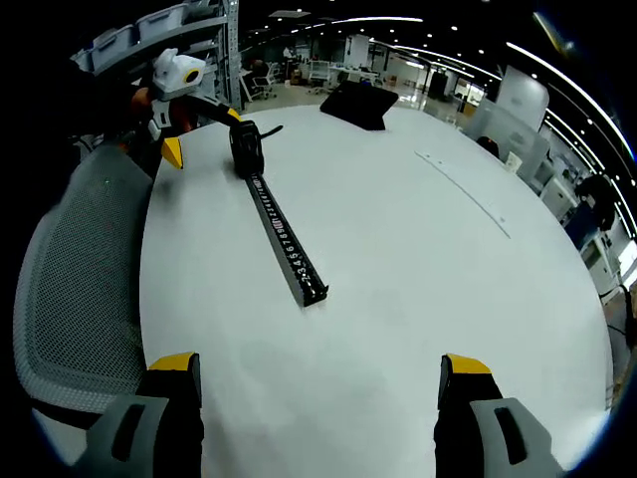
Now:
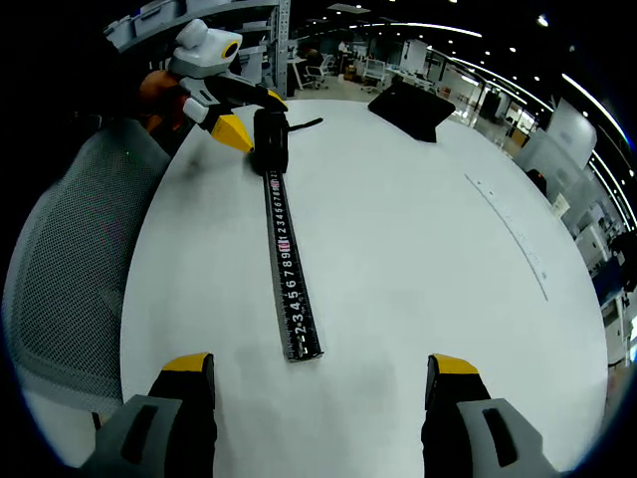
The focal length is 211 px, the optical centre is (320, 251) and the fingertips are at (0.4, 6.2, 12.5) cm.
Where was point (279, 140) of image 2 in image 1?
[255, 146]
